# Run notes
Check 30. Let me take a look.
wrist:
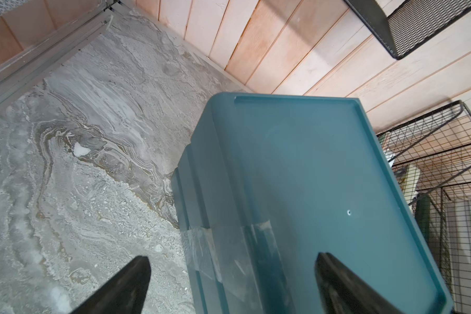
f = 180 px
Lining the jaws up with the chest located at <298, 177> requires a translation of 46 millimetres right and 22 millimetres up.
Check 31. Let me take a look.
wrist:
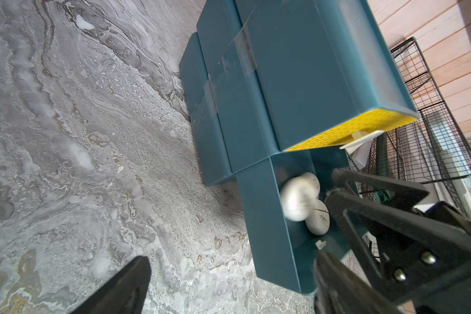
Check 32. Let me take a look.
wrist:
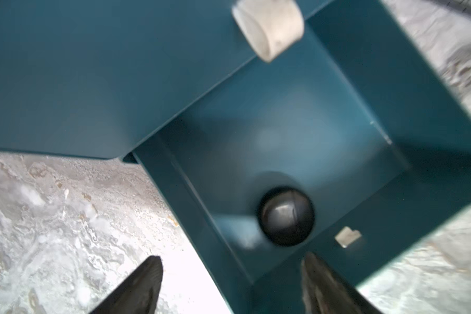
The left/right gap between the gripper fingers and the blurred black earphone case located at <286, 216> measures 44 millimetres right.
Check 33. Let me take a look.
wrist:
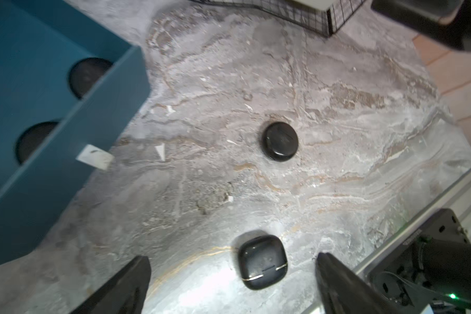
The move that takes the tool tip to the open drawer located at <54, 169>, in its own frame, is 126 millimetres left, 27 millimetres up and 46 millimetres forward.
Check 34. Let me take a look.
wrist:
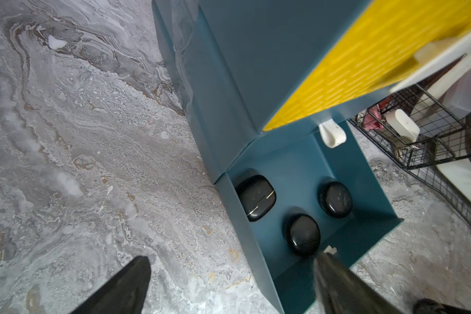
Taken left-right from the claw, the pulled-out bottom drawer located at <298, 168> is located 101 millimetres right.
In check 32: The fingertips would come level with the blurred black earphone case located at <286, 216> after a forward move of 47 millimetres.
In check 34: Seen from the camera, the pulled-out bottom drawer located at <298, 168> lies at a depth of 269 millimetres.
